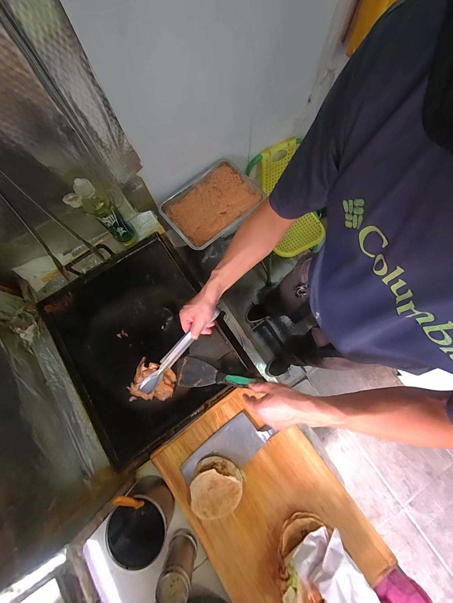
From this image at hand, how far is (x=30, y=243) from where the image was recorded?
0.601 metres

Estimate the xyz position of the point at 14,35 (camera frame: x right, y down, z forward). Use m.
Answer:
(-0.316, -0.398, 0.333)

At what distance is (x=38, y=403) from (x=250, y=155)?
105.6 cm

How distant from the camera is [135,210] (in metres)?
0.710

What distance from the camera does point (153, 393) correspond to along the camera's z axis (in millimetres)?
565

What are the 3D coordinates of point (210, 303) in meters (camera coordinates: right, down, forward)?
(-0.035, 0.005, 0.495)

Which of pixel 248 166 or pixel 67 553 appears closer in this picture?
pixel 67 553

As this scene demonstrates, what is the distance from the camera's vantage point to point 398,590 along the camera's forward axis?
445 millimetres

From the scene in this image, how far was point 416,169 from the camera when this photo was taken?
0.636ft

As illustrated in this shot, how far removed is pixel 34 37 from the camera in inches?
14.84

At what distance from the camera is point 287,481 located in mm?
508

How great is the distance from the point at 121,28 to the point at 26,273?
62.5cm

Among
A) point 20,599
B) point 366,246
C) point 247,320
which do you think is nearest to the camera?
point 366,246

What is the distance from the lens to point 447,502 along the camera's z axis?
3.592 ft

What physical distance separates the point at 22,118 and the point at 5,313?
1.414 feet

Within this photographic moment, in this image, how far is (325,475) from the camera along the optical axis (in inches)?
20.04

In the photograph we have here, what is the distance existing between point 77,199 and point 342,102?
524 mm

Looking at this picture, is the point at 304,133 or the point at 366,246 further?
the point at 304,133

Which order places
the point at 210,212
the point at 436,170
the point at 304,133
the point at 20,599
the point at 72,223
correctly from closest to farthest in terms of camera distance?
the point at 436,170
the point at 20,599
the point at 72,223
the point at 210,212
the point at 304,133

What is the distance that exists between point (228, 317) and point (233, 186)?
721 millimetres

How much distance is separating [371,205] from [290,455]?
54.2 cm

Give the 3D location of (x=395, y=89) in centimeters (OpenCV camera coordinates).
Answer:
(14.4, -18.2, 19.1)
